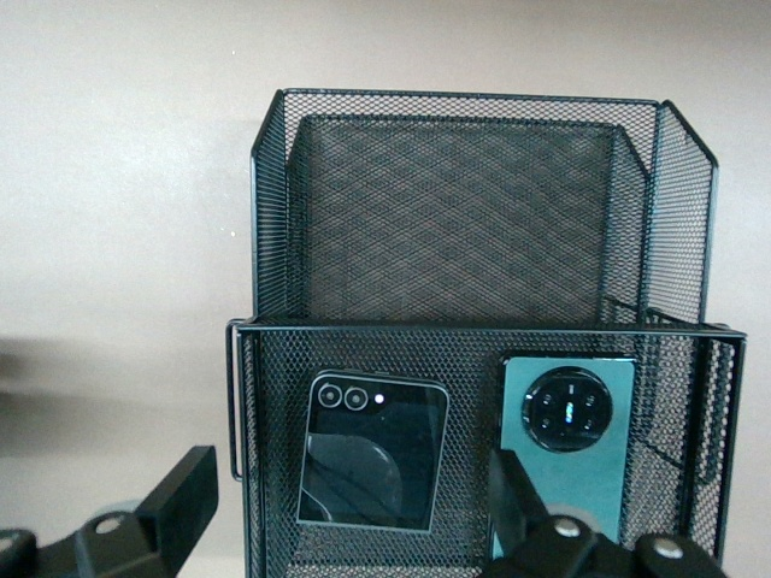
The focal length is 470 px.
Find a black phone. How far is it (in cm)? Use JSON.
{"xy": [376, 424], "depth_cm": 24.0}
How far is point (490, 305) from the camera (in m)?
0.38
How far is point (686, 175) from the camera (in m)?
0.27
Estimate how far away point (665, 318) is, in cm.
28.8
